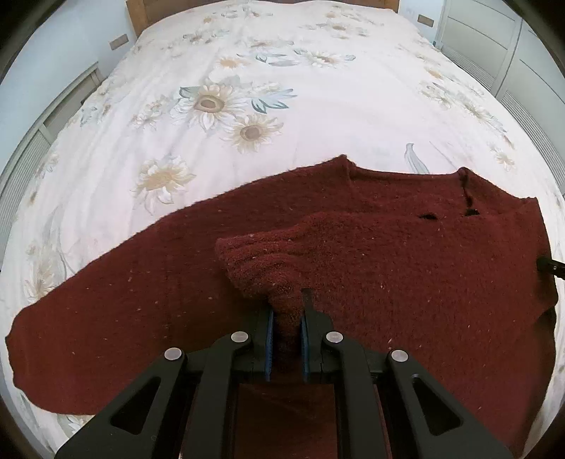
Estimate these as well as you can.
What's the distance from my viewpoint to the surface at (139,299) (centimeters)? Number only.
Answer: 12.5
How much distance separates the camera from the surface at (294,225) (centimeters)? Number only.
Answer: 14.2
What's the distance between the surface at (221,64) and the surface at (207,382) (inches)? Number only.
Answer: 15.0
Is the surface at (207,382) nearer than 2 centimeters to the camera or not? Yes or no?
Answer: No.
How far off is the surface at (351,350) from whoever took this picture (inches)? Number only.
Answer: 2.6
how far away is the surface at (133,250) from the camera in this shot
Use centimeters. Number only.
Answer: 13.8
